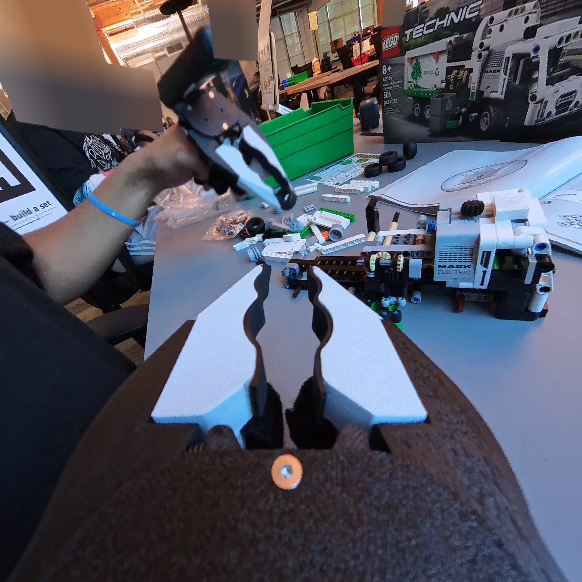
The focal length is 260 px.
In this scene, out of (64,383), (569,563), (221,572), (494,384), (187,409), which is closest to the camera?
(221,572)

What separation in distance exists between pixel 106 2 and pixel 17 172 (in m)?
7.06

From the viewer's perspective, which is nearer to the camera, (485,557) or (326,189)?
(485,557)

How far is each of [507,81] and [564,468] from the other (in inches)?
18.95

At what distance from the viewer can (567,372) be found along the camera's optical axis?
0.15 metres

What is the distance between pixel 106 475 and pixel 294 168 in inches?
23.52

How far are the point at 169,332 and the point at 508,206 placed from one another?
320 millimetres

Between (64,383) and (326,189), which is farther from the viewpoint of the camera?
(326,189)

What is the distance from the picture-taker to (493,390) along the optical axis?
151 mm

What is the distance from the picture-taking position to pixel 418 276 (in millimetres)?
187

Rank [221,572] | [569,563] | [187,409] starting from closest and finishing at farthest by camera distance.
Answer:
[221,572]
[187,409]
[569,563]

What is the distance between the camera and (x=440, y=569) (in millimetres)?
38

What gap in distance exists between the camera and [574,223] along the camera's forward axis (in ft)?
0.71

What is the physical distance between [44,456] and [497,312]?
0.34m

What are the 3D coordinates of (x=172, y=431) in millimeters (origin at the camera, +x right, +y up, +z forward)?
(-28, -33, 60)

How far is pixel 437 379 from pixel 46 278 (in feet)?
1.57

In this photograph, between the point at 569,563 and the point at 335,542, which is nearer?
the point at 335,542

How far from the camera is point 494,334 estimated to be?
176 millimetres

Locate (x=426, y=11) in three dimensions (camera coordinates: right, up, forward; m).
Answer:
(0.206, 0.423, 0.395)

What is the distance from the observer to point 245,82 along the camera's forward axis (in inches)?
49.58

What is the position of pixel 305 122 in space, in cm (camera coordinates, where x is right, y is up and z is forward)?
(3.0, 33.4, 51.5)

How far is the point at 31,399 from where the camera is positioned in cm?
19.1

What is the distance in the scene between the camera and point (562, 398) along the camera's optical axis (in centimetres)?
13.8
